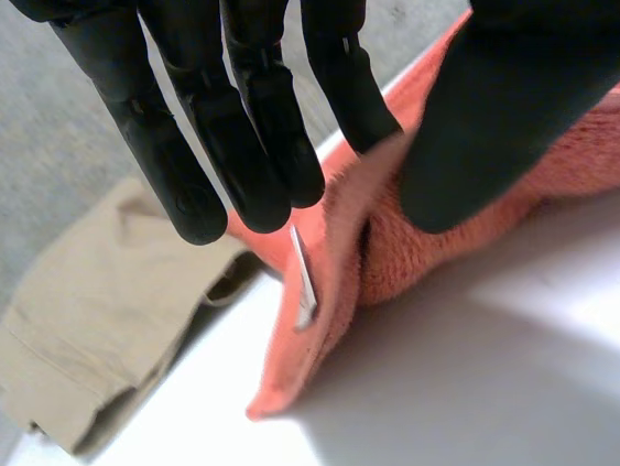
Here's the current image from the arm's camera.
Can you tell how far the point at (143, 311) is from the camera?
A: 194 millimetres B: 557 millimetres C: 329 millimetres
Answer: C: 329 millimetres
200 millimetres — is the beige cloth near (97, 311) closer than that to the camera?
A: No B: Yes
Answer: A: No
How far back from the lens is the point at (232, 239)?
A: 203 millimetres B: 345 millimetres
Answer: B: 345 millimetres
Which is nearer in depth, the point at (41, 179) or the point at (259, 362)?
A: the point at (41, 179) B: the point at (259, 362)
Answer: B: the point at (259, 362)
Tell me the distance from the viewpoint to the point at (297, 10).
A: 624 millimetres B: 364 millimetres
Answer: A: 624 millimetres
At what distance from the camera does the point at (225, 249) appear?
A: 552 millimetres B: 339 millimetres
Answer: B: 339 millimetres
